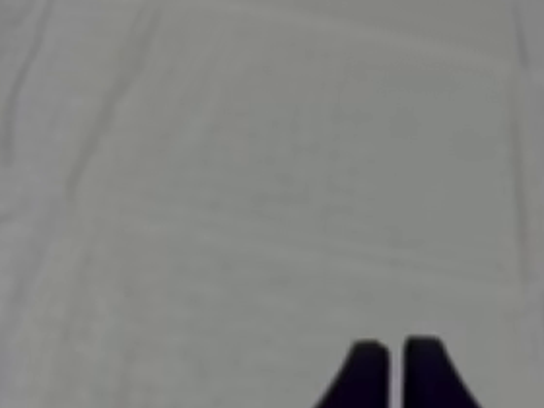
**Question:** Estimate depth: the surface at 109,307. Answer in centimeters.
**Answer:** ~31.6 centimeters

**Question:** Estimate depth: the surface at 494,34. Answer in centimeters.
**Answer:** ~48.2 centimeters

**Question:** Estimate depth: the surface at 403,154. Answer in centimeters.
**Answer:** ~39.4 centimeters

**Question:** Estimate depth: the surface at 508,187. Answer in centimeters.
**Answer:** ~38.3 centimeters

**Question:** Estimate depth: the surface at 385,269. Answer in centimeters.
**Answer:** ~34.0 centimeters

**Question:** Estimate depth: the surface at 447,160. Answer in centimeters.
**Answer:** ~39.4 centimeters

